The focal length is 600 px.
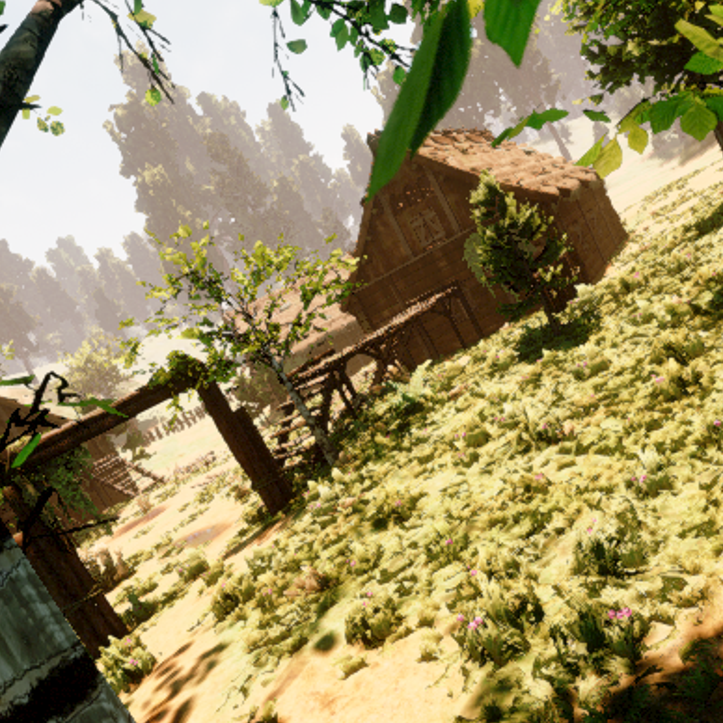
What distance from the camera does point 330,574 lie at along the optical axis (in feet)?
24.4

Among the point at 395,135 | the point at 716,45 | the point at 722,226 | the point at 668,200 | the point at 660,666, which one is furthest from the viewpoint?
the point at 668,200

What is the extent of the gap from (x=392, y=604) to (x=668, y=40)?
1166 cm

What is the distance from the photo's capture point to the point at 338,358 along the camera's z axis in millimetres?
14700

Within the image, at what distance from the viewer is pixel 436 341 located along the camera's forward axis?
2246cm

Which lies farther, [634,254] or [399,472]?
[634,254]

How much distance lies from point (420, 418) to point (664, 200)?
73.8ft

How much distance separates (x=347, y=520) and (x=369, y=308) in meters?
15.1

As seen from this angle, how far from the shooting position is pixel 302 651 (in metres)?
6.12

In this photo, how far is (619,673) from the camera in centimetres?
378

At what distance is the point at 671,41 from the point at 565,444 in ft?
29.6

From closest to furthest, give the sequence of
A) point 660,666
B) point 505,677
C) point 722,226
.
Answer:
point 660,666 → point 505,677 → point 722,226

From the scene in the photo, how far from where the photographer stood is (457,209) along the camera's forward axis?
818 inches

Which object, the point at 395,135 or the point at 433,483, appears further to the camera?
the point at 433,483

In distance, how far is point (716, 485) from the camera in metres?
5.03

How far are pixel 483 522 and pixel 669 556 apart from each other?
248 cm

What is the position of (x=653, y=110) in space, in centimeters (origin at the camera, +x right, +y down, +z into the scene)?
(66, -56, 130)

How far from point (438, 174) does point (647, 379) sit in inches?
571

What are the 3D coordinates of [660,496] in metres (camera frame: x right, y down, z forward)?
(2.96, 1.34, 5.55)

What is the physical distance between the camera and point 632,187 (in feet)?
200

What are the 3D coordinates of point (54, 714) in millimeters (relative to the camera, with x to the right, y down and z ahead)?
(-515, 603, 1043)

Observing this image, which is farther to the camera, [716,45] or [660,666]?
[660,666]

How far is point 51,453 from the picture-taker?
416 inches
